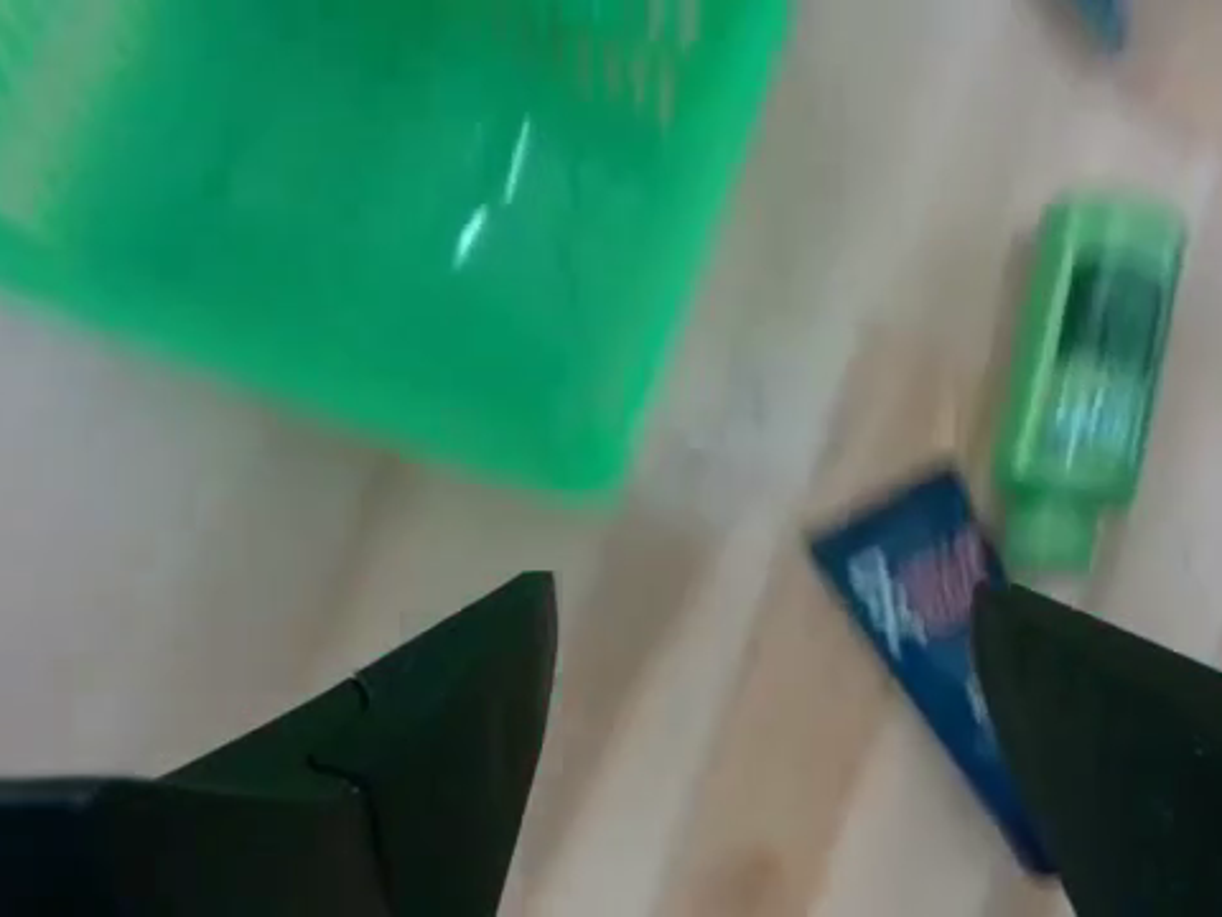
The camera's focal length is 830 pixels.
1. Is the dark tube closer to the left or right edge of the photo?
Right.
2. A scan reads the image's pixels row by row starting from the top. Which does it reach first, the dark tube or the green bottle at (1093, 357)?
The green bottle.
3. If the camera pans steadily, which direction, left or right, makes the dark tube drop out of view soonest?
Left.
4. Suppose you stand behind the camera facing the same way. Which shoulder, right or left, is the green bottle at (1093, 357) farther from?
Left.
